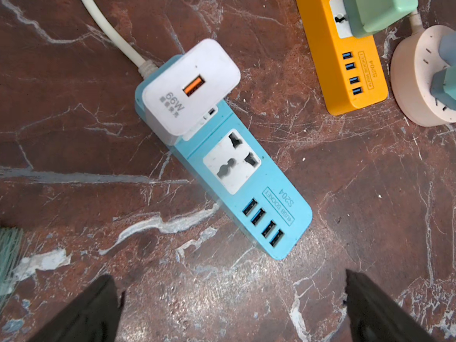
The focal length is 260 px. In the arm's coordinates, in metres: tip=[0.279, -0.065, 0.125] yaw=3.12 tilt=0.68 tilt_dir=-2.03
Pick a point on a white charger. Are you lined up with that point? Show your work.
White charger: pixel (190, 86)
Going straight down, the gripper lands at: (183, 230)
Error right in the picture ~ -0.010 m, after correcting for the viewing angle (in raw pixels, the point is right of the landing spot)
Error up in the picture ~ 0.082 m
Picture right, in the arm's axes = (cos(yaw), sin(yaw)) = (cos(3.12), sin(3.12)) = (-1.000, 0.022)
Picture up, in the arm's axes = (-sin(yaw), cos(yaw)) = (-0.022, -1.000)
Move = error right * picture right + error up * picture up = -0.010 * (-1.000, 0.022) + 0.082 * (-0.022, -1.000) = (0.008, -0.082) m
New position = tip + move = (0.279, -0.065) + (0.008, -0.082) = (0.287, -0.147) m
Length of the move = sqrt(0.008**2 + (-0.082)**2) = 0.082 m
Lined up (within 0.02 m)? 0.082 >= 0.02, so no
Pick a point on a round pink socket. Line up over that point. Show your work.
Round pink socket: pixel (411, 86)
Going straight down, the gripper lands at: (183, 230)
Error right in the picture ~ 0.228 m
Error up in the picture ~ 0.126 m
Picture right, in the arm's axes = (cos(yaw), sin(yaw)) = (cos(3.12), sin(3.12)) = (-1.000, 0.022)
Picture up, in the arm's axes = (-sin(yaw), cos(yaw)) = (-0.022, -1.000)
Move = error right * picture right + error up * picture up = 0.228 * (-1.000, 0.022) + 0.126 * (-0.022, -1.000) = (-0.231, -0.121) m
New position = tip + move = (0.279, -0.065) + (-0.231, -0.121) = (0.048, -0.186) m
Length of the move = sqrt((-0.231)**2 + (-0.121)**2) = 0.261 m
Lined up before the move (within 0.02 m)? 0.261 >= 0.02, so no
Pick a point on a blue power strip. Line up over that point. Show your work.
Blue power strip: pixel (239, 182)
Going straight down, the gripper lands at: (183, 230)
Error right in the picture ~ 0.035 m
Error up in the picture ~ 0.035 m
Picture right, in the arm's axes = (cos(yaw), sin(yaw)) = (cos(3.12), sin(3.12)) = (-1.000, 0.022)
Picture up, in the arm's axes = (-sin(yaw), cos(yaw)) = (-0.022, -1.000)
Move = error right * picture right + error up * picture up = 0.035 * (-1.000, 0.022) + 0.035 * (-0.022, -1.000) = (-0.036, -0.034) m
New position = tip + move = (0.279, -0.065) + (-0.036, -0.034) = (0.243, -0.099) m
Length of the move = sqrt((-0.036)**2 + (-0.034)**2) = 0.050 m
Lined up before the move (within 0.02 m)? 0.050 >= 0.02, so no
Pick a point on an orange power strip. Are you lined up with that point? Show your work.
Orange power strip: pixel (339, 50)
Going straight down, the gripper lands at: (183, 230)
Error right in the picture ~ 0.130 m
Error up in the picture ~ 0.144 m
Picture right, in the arm's axes = (cos(yaw), sin(yaw)) = (cos(3.12), sin(3.12)) = (-1.000, 0.022)
Picture up, in the arm's axes = (-sin(yaw), cos(yaw)) = (-0.022, -1.000)
Move = error right * picture right + error up * picture up = 0.130 * (-1.000, 0.022) + 0.144 * (-0.022, -1.000) = (-0.133, -0.141) m
New position = tip + move = (0.279, -0.065) + (-0.133, -0.141) = (0.146, -0.206) m
Length of the move = sqrt((-0.133)**2 + (-0.141)**2) = 0.194 m
Lined up (within 0.02 m)? 0.194 >= 0.02, so no
